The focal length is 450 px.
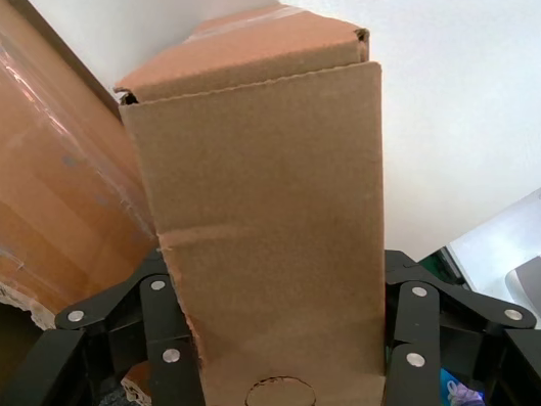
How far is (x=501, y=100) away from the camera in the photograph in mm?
343

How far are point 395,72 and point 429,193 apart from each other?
0.358ft

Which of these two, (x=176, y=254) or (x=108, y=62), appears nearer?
(x=176, y=254)

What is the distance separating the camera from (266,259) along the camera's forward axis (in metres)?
0.103

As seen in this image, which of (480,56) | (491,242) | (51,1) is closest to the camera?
(51,1)

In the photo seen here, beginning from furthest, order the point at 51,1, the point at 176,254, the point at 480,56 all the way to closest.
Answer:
the point at 480,56 > the point at 51,1 > the point at 176,254

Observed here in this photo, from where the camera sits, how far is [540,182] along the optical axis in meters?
0.391

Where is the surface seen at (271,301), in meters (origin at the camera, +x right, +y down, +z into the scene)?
(0.000, 0.024, 0.108)

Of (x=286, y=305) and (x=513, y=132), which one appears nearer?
(x=286, y=305)

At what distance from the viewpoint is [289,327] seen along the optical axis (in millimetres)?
112

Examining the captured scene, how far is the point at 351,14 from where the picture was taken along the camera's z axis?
0.290 metres

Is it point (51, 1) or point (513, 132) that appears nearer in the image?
point (51, 1)

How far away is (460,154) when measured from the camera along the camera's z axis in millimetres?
360

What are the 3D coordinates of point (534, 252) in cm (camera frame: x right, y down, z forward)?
(49.2, 9.3, 87.1)

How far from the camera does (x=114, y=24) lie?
0.860ft

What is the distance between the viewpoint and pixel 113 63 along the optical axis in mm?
271

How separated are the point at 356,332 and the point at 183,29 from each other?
22.2 cm

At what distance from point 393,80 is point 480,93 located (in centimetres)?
6.9

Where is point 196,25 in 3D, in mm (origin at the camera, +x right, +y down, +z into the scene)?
(-45, -108, 271)

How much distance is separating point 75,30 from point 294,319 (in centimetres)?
23.2

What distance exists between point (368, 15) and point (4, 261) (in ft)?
0.830

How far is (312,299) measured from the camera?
0.357 feet
